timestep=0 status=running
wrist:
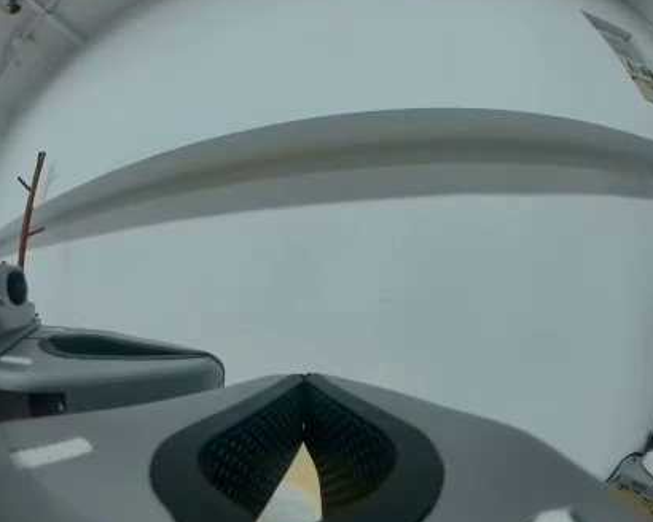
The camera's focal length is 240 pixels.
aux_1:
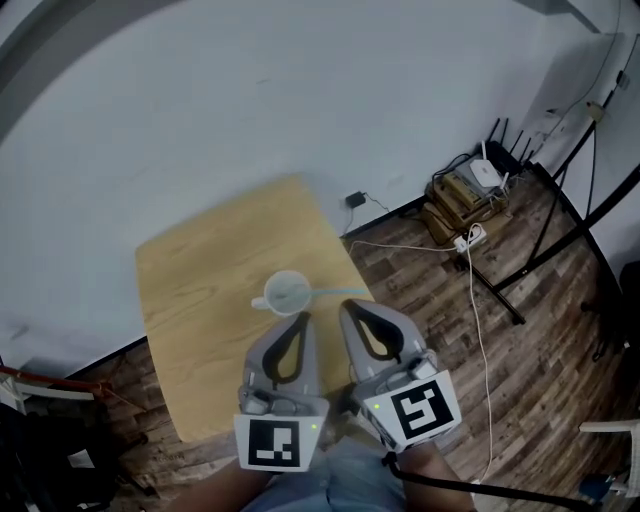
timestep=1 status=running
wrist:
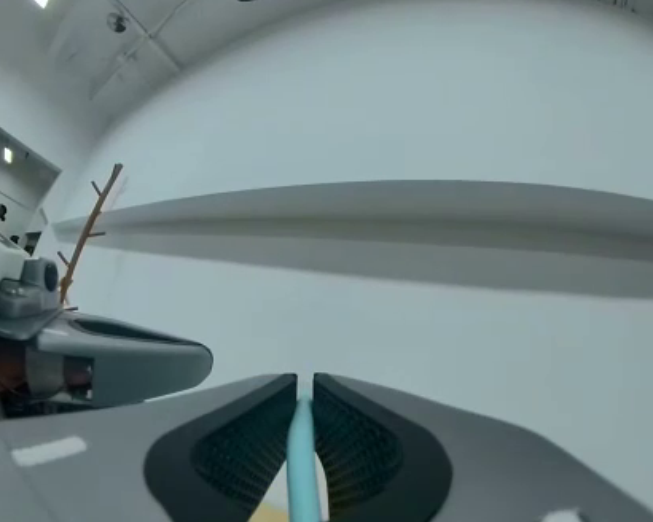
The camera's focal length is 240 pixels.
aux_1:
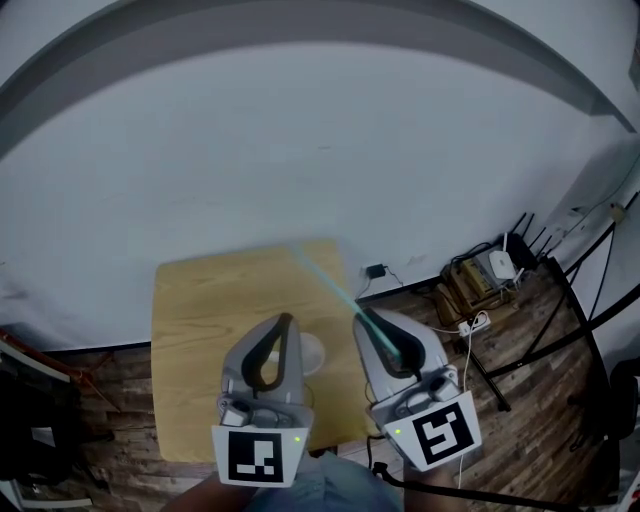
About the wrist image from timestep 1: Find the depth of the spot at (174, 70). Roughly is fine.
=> 1.71 meters
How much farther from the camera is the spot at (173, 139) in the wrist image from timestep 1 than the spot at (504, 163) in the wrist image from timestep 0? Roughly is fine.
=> 0.34 meters
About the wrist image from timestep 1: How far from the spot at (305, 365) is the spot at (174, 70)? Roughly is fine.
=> 2.81 meters
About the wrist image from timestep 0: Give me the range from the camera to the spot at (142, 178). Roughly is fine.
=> 0.67 meters
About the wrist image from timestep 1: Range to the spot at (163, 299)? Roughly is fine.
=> 0.77 meters
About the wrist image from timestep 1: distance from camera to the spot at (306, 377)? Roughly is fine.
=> 0.52 meters
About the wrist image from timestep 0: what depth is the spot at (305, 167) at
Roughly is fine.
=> 0.67 meters
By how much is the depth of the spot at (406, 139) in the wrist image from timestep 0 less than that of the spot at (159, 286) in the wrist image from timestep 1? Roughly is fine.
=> 0.19 meters
